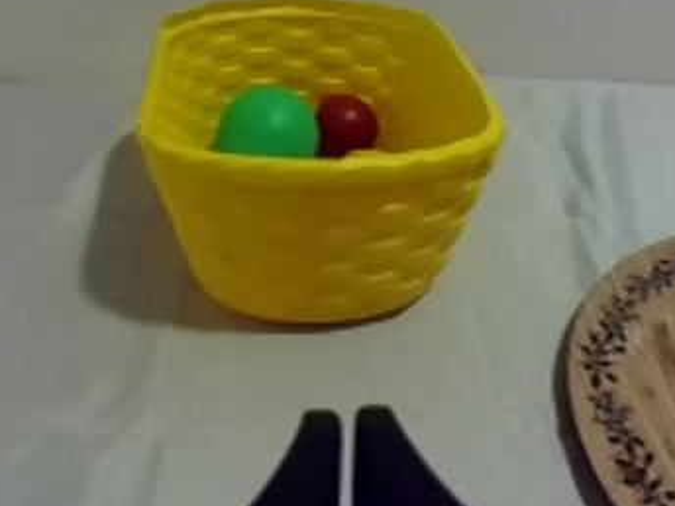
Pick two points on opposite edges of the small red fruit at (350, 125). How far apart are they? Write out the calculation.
Physical size ≈ 4.2 cm
Endpoints: (319, 127), (378, 124)
Apparent size = sqrt((378 - 319)^2 + (127 - 124)^2) = 59 px
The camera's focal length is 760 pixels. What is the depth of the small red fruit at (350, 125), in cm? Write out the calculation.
Depth = focal length * physical size / apparent size = 760 * 4.2 / 59 = 54.1 cm
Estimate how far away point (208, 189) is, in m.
0.365
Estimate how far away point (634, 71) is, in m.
0.697
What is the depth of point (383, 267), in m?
0.407
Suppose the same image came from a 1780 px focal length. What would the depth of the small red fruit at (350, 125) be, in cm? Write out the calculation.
Depth = focal length * physical size / apparent size = 1780 * 4.2 / 59 = 126.7 cm
